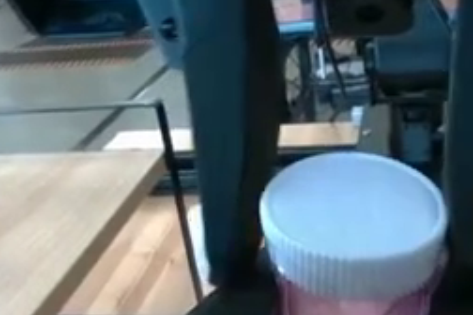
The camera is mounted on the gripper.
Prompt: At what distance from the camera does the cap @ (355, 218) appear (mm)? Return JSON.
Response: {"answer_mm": 87}

